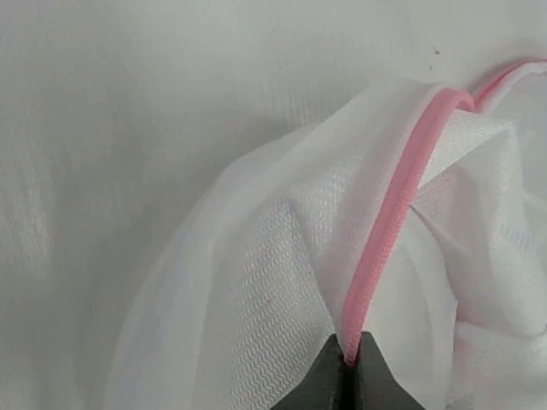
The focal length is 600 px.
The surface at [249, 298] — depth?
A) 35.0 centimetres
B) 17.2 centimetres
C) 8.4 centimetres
B) 17.2 centimetres
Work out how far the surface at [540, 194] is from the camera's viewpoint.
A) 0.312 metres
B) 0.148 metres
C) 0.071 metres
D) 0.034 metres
A) 0.312 metres
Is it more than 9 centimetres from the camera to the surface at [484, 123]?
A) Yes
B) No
A) Yes
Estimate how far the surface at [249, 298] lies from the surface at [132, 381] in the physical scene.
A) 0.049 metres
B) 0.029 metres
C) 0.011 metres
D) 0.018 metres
A) 0.049 metres
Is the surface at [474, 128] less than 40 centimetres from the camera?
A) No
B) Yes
B) Yes
